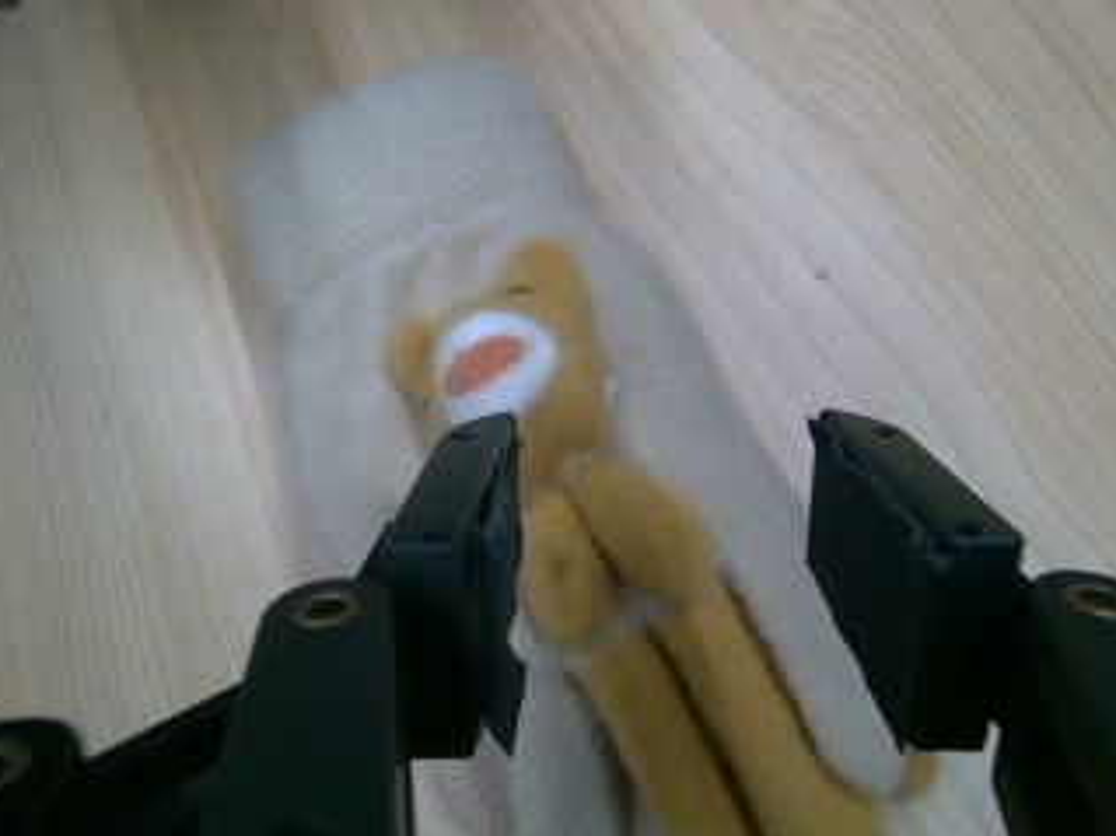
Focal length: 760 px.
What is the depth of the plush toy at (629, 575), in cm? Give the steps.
Actual size ≈ 3.5 cm
Endpoints: (540, 624), (709, 533)
Size in the image = √((709 - 540)² + (624 - 533)²) = 192 px
Depth = focal length · actual size / size in the image = 760 · 3.5 / 192 = 13.9 cm
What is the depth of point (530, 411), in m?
0.130
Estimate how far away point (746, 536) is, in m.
0.144
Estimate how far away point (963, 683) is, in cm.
7.3
